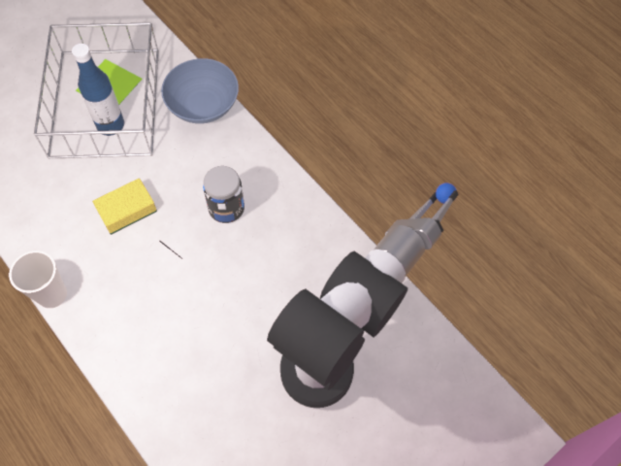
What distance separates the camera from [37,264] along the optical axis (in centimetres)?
128.1

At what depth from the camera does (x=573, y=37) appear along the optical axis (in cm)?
275.6

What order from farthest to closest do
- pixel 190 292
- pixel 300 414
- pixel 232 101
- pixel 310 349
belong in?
pixel 232 101
pixel 190 292
pixel 300 414
pixel 310 349

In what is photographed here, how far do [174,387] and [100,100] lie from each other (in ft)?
1.87

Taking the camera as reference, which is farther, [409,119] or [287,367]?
[409,119]

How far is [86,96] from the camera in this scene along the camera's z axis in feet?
4.50

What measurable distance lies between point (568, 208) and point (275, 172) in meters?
1.35

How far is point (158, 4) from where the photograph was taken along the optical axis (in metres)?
2.79

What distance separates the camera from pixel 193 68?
1522mm

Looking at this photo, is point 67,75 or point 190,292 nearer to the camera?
point 190,292

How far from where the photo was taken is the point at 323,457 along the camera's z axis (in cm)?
120.8

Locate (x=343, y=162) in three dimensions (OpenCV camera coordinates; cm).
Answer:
(11.3, -24.5, 248.8)

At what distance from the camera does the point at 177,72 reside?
1.51 meters

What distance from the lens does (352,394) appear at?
125.7cm

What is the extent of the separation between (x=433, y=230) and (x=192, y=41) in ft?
5.85

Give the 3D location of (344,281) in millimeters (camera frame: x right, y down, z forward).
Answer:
(55, 76, 1134)

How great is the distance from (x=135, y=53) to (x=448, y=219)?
1.23 metres
